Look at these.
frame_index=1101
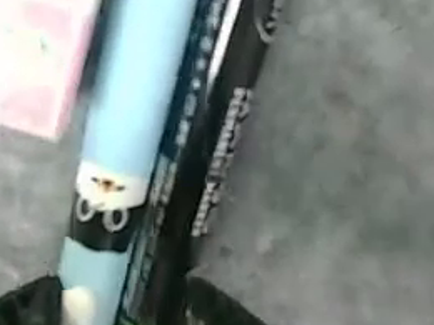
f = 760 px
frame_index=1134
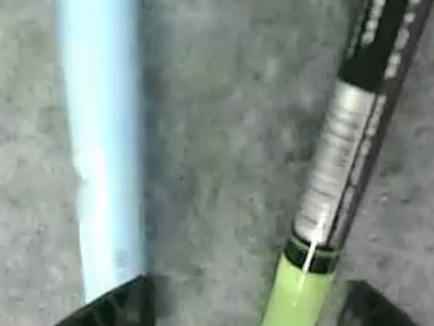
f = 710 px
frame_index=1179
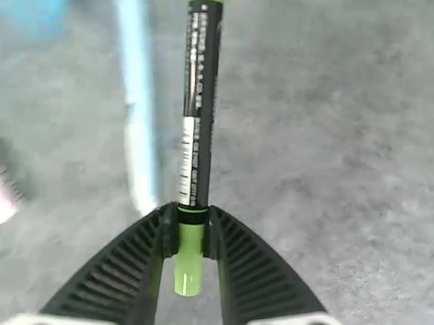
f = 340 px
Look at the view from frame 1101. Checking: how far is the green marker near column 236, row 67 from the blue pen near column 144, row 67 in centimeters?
Approximately 1.2 centimeters.
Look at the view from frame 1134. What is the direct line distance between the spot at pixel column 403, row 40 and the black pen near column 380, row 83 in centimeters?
Approximately 0.7 centimeters.
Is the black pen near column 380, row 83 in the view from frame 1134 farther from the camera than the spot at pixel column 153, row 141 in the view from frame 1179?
Nope.
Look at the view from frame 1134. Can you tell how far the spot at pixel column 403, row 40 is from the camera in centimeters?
Approximately 10.9 centimeters.
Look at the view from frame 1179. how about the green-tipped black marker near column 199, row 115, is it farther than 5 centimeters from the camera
Yep.
